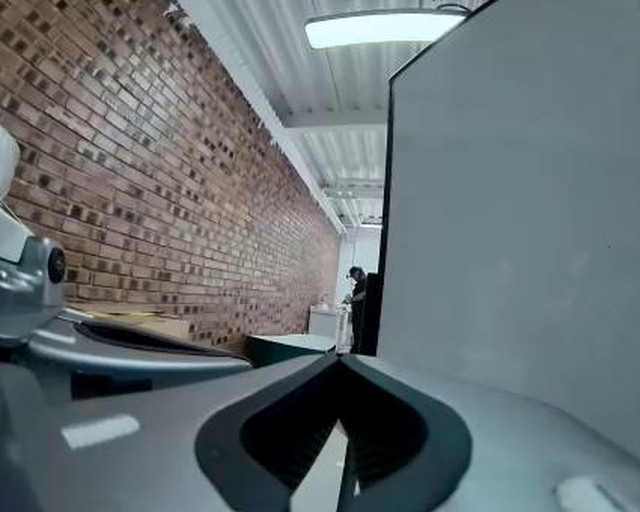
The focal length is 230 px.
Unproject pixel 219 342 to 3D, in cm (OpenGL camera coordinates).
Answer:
(-77.3, -65.7, -163.6)

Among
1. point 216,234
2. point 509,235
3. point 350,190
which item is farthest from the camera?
point 350,190

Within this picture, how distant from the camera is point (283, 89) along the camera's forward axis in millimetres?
1987

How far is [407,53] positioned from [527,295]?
210.8 cm

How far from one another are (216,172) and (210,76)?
655 mm

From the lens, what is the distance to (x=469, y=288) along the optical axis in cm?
28.0

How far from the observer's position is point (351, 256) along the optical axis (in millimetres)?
4752

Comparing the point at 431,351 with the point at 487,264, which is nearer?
the point at 487,264

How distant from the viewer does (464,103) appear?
316 mm

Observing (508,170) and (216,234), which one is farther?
(216,234)

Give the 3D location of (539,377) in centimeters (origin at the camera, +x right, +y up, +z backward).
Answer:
(24.2, -14.3, -17.1)

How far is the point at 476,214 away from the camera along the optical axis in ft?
0.93

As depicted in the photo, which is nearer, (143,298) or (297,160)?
(143,298)

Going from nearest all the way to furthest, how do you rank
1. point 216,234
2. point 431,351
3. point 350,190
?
point 431,351, point 216,234, point 350,190

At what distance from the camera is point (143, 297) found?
1039 mm

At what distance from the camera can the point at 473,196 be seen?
0.29m

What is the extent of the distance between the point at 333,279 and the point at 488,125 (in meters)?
4.85

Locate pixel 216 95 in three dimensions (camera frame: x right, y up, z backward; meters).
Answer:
(-0.735, 1.074, -1.296)

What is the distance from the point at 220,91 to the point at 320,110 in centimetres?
123.4

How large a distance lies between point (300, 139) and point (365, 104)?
1.01 metres

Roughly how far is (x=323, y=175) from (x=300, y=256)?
150.0cm

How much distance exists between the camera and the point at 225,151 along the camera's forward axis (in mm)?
1510

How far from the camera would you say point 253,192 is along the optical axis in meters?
1.92
